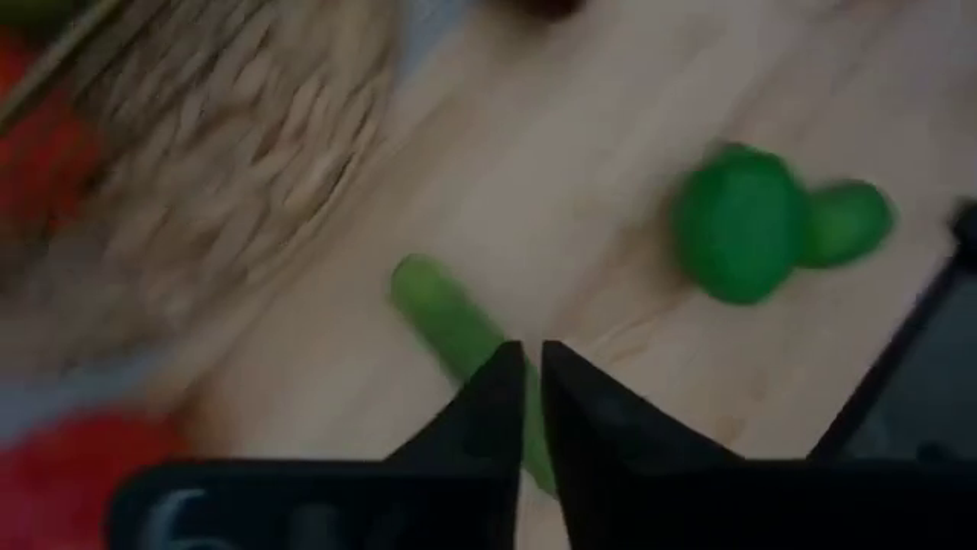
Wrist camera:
In a 180-degree rotated copy of this photo, is the gripper to the right of the round green fruit at (741, 203)? Answer: yes
In the camera image, which way does the gripper travel when it goes straight from the round green fruit at (741, 203) over to the cucumber at (455, 329): left or right? Answer: left
